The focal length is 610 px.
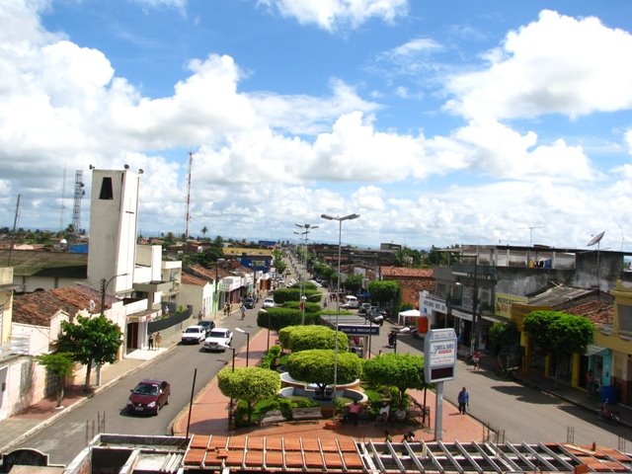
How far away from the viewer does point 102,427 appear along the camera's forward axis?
21562 mm

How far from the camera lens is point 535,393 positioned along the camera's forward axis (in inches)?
1185

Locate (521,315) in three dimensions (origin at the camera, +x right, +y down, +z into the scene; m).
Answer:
(12.09, 4.61, 36.00)

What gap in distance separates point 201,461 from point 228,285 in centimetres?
5470

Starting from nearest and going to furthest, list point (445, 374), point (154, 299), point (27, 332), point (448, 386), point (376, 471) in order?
point (376, 471), point (445, 374), point (27, 332), point (448, 386), point (154, 299)

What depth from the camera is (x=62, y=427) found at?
2197 cm

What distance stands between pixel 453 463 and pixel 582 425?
11.2 meters

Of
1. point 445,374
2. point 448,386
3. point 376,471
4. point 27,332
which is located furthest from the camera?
point 448,386

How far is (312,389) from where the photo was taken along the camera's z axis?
1073 inches

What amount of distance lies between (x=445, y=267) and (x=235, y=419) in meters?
34.0

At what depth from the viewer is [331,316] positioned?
133ft

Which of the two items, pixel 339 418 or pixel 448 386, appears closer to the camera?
pixel 339 418

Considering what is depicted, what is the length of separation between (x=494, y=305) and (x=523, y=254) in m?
6.36

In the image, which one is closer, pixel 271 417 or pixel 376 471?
pixel 376 471

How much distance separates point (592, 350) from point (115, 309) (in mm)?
25160

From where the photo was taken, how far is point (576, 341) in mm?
29109

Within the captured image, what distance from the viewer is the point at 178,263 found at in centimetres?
5341

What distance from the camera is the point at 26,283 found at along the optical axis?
40.9 m

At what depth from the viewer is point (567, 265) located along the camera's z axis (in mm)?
43500

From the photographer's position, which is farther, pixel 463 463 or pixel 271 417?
pixel 271 417

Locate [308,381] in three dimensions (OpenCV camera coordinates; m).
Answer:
(-0.30, 5.77, 24.47)

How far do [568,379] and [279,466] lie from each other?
22817 millimetres

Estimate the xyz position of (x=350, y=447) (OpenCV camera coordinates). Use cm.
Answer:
(89, 553, 1609)
